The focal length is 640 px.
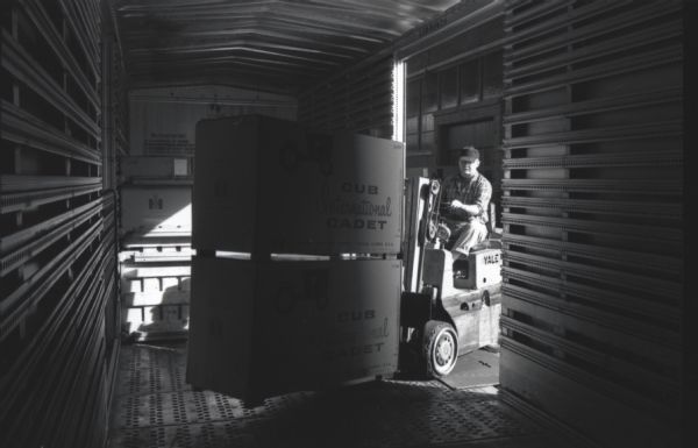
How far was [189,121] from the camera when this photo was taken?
9.21 meters

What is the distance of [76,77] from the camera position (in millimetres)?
2688

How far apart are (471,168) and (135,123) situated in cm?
489

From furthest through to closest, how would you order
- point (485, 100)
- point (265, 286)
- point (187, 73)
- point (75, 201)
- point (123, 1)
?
point (485, 100)
point (187, 73)
point (123, 1)
point (265, 286)
point (75, 201)

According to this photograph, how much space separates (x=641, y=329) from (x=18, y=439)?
3.27m

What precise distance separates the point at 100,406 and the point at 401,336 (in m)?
2.83

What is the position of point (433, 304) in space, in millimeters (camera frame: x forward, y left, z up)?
(5738, -752, -715)

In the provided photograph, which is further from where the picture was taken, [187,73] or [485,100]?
[485,100]

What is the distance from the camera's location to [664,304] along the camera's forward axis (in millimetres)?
3510

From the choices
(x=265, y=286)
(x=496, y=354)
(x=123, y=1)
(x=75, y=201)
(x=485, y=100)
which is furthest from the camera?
(x=485, y=100)

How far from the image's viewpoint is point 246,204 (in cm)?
367

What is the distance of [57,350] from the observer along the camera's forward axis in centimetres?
198

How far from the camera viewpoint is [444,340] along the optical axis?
18.6 ft

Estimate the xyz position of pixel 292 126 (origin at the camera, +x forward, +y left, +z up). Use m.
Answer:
(3.76, 0.33, 0.57)

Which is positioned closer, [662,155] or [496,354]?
[662,155]

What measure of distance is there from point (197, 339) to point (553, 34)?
3.16m

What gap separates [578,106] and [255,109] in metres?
6.12

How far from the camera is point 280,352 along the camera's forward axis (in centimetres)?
377

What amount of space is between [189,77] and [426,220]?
15.8ft

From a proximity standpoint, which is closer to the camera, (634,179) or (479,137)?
(634,179)

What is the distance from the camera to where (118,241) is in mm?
6176

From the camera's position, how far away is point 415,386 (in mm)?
5277

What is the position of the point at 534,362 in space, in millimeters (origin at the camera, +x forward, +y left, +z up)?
(4562, -1315, -981)
